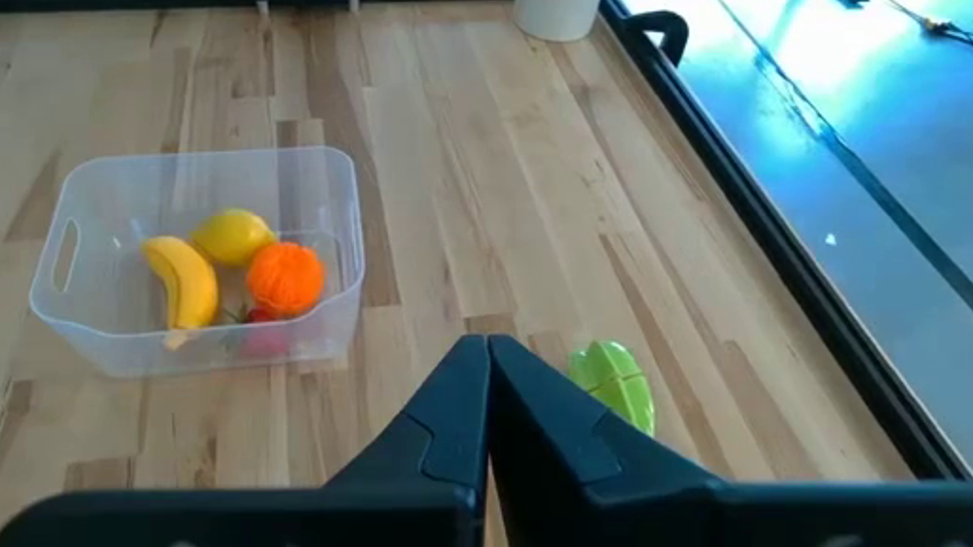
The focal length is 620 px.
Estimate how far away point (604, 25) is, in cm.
76.1
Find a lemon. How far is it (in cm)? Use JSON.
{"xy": [235, 233], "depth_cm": 44.8}
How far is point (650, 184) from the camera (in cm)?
57.5
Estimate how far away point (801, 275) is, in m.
0.51
